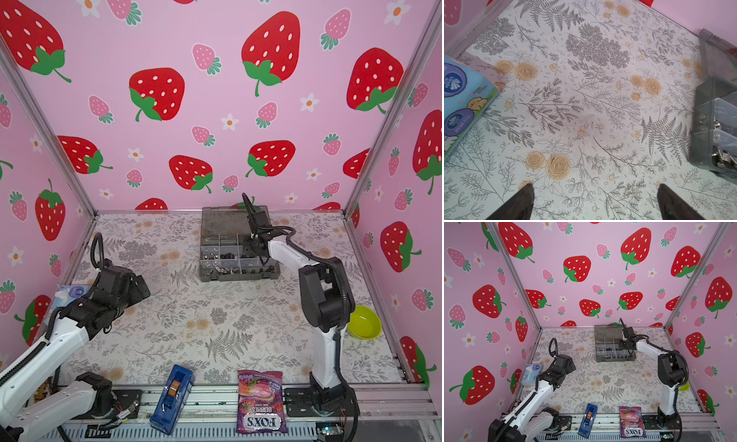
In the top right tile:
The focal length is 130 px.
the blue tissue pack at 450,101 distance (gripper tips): 0.209 meters.
